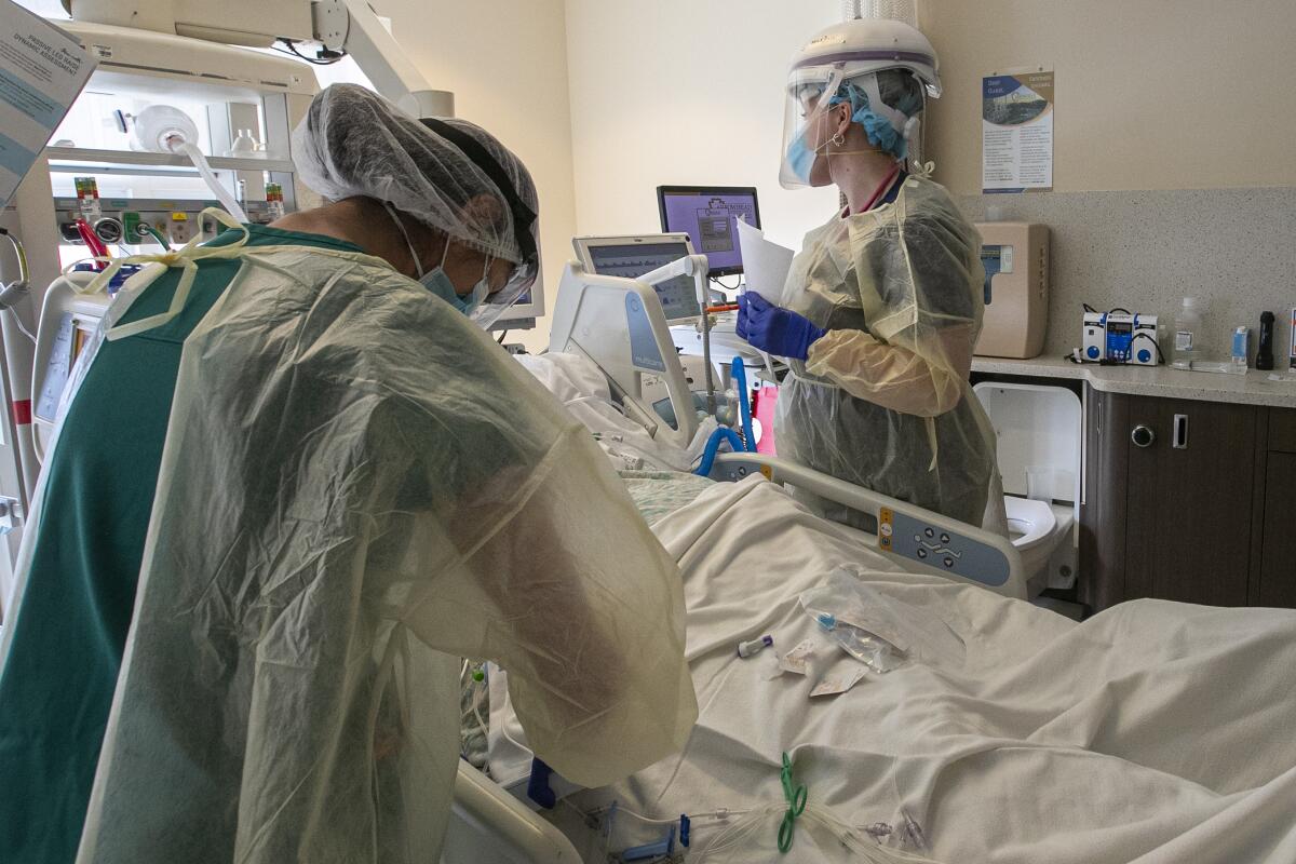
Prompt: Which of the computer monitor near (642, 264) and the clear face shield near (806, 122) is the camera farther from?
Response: the computer monitor

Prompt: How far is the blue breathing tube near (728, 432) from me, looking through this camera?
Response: 8.2 feet

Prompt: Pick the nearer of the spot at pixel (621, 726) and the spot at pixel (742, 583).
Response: the spot at pixel (621, 726)

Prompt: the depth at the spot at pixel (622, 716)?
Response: 4.3 feet

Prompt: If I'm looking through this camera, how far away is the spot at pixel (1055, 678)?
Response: 5.3 feet

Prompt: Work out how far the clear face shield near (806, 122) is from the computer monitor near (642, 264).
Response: 2.0 feet

